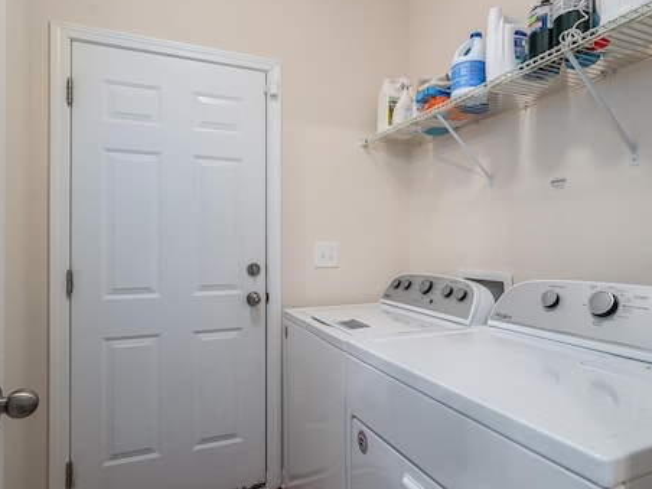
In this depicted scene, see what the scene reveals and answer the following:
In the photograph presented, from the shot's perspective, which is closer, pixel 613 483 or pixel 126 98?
pixel 613 483

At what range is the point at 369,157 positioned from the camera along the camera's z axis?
2265 mm

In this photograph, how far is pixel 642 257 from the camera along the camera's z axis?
1195mm

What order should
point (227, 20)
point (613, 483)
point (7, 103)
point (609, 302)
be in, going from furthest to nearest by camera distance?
point (227, 20)
point (7, 103)
point (609, 302)
point (613, 483)

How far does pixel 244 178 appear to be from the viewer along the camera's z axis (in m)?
2.01

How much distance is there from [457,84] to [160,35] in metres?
1.37

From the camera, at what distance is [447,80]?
1740mm

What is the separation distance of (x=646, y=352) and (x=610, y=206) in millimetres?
538

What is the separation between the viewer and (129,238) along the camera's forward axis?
1841 mm

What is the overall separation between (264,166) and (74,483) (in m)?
1.63

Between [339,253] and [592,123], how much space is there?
129 cm

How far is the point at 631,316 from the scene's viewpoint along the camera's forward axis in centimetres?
101

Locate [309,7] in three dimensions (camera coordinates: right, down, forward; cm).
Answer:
(-9, -127, 216)

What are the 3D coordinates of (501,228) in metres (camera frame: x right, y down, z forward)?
(0.76, -0.07, 1.70)

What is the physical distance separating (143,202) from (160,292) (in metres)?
0.42

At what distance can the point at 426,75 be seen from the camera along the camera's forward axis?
2.21 metres

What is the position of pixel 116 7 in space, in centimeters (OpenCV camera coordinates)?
(-93, -106, 182)

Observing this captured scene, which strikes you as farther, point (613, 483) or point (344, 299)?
point (344, 299)

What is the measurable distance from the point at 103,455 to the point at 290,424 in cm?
82

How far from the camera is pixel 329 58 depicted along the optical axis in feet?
7.23

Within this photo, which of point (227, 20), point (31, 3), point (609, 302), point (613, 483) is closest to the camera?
point (613, 483)

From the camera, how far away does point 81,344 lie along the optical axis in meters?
1.78

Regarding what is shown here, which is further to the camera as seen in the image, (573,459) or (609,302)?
(609,302)
